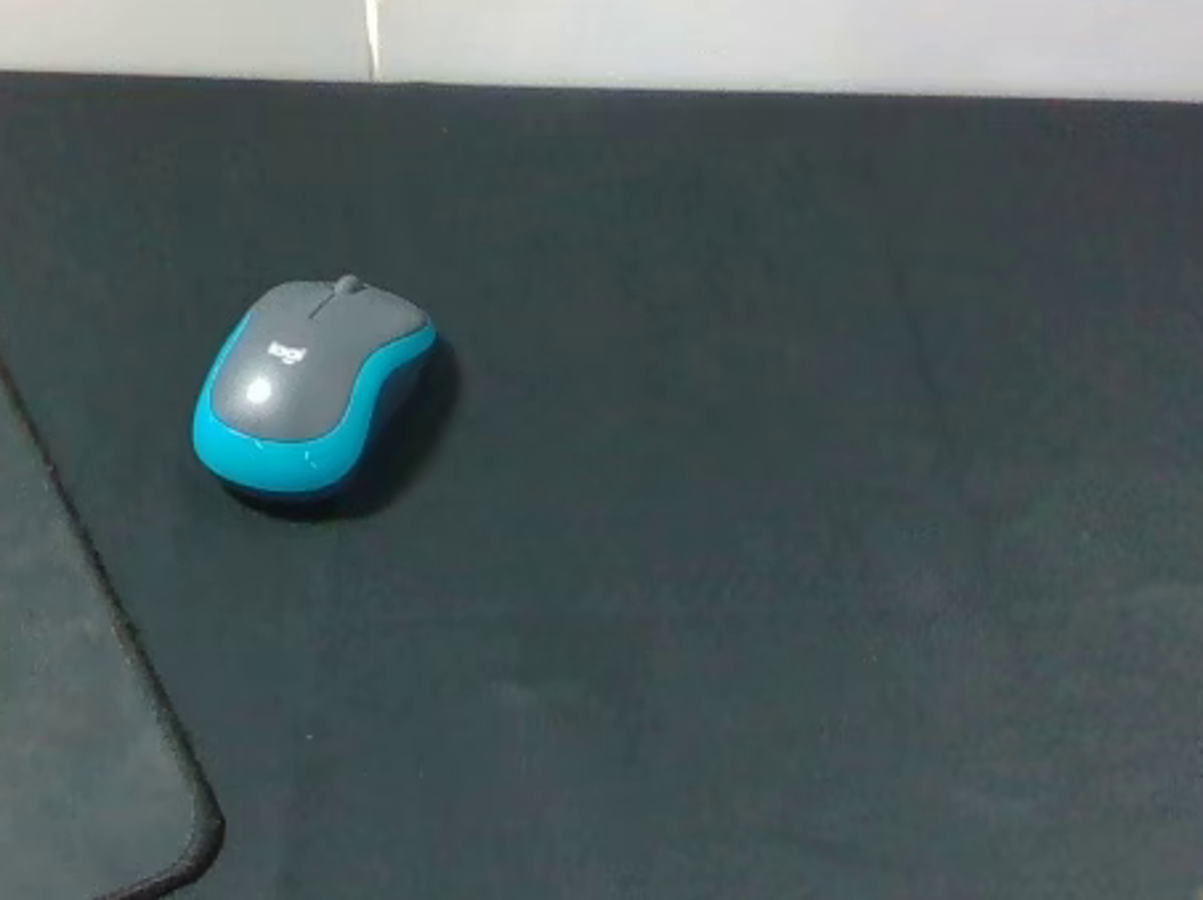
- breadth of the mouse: 56 mm
